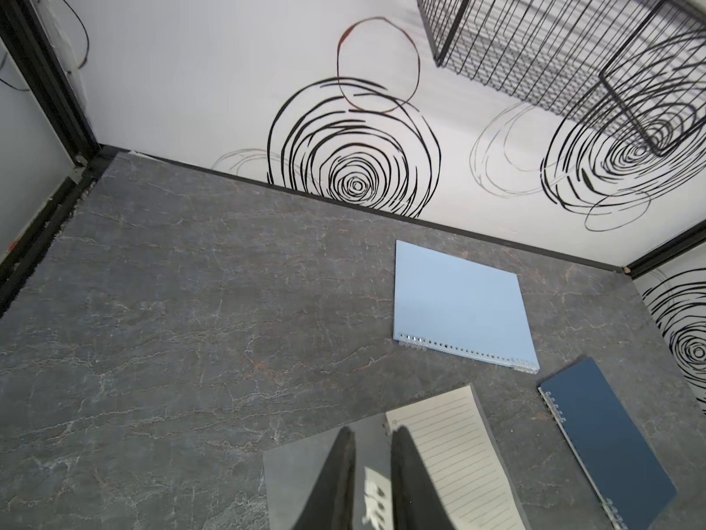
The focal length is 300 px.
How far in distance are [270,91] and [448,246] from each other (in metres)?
0.394

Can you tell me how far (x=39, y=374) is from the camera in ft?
1.057

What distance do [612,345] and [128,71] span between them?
937 millimetres

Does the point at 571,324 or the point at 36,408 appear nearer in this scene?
the point at 36,408

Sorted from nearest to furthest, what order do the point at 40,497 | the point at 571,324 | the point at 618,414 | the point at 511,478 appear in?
the point at 40,497 → the point at 511,478 → the point at 618,414 → the point at 571,324

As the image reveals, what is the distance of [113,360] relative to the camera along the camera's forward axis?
0.344 m

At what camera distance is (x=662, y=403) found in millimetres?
514

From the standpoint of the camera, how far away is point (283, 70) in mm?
433

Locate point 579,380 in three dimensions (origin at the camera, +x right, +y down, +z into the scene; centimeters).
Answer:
(39.4, 18.9, 48.4)

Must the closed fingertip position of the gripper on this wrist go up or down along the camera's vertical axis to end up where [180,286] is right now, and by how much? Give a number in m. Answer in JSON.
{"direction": "up", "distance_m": 0.025}

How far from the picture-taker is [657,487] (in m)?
0.422

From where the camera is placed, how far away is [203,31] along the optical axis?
1.324 ft

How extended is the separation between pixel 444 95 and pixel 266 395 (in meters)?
0.464

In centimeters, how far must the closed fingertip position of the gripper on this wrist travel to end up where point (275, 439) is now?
29.5

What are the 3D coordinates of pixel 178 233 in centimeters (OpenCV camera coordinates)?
(-24.5, -4.1, 44.2)

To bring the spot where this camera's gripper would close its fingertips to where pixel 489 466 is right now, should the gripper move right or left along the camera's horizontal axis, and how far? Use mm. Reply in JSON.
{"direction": "right", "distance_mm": 175}

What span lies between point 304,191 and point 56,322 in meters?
0.378

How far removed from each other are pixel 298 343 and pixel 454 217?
41.6 centimetres

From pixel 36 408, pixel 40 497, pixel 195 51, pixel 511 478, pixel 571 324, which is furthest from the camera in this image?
pixel 571 324

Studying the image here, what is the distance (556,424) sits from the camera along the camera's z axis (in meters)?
0.436

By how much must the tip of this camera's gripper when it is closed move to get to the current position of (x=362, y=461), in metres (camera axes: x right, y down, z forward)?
(0.005, 0.166, 0.254)

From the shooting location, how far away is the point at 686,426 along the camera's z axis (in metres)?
0.501

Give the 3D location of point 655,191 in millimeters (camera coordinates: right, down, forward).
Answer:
(612, -139, 553)

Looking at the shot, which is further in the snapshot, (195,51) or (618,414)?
(618,414)

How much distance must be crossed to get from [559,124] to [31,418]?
753 millimetres

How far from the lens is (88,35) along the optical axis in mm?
414

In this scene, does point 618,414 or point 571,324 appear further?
point 571,324
